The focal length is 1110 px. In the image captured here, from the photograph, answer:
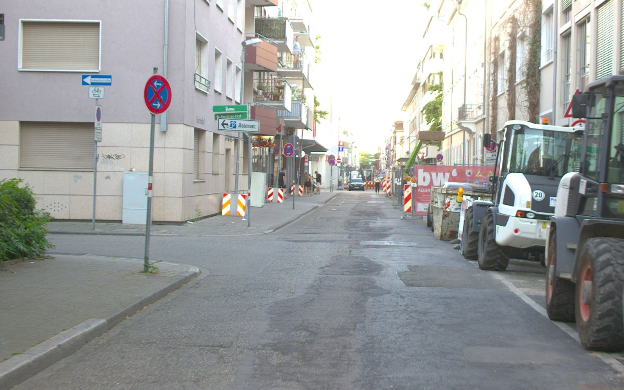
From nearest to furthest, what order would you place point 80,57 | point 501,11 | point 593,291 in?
1. point 593,291
2. point 80,57
3. point 501,11

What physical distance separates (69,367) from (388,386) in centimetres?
256

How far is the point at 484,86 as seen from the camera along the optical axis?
68438 millimetres

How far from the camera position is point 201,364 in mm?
8599

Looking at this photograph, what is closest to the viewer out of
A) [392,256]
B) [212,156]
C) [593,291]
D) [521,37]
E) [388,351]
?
[388,351]

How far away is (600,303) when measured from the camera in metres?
9.89

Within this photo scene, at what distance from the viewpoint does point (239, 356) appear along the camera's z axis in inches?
357

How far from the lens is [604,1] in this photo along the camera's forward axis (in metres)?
32.2

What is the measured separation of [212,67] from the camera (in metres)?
34.9

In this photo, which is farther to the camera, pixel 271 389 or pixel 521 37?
pixel 521 37

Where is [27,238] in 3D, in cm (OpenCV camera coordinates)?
(-424, 70, 1669)

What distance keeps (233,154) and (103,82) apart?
10.9 metres

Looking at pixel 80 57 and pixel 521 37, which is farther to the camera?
pixel 521 37

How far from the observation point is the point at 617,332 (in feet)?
31.9

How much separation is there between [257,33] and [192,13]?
14164mm

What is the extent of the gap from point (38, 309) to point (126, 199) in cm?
1989

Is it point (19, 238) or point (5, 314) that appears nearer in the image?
point (5, 314)

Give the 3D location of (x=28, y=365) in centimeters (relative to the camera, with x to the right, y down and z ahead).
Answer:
(-215, 132, 848)

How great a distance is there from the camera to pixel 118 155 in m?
30.8

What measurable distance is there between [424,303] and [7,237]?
6.35 metres

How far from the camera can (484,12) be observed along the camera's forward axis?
69151 mm

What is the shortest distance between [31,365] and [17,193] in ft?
27.3

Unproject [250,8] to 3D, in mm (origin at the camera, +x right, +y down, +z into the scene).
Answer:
(-2346, -7141, 43831)
